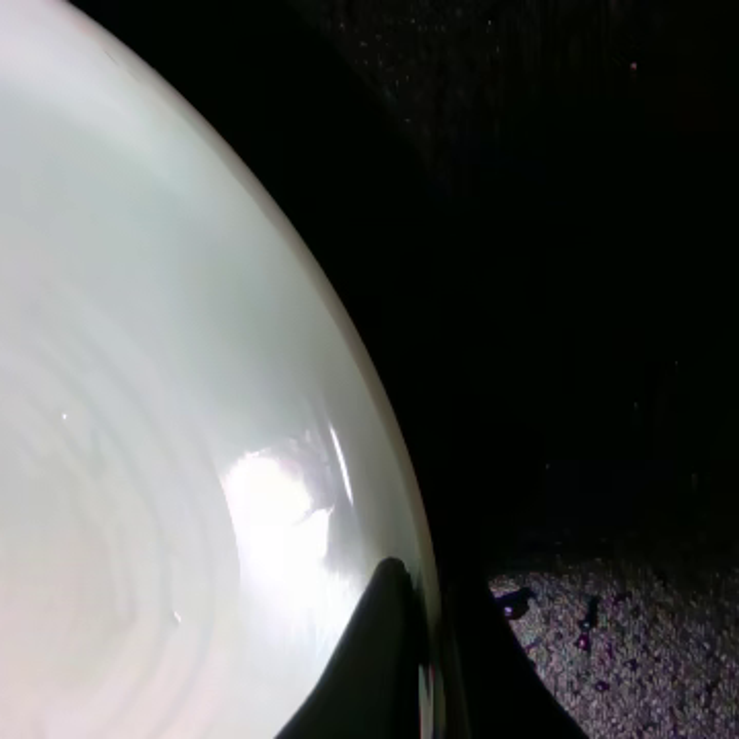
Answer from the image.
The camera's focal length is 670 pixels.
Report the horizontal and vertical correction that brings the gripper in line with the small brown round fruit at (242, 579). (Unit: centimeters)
I don't see any small brown round fruit in this image.

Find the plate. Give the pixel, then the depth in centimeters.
(27, 391), 11.0 centimeters

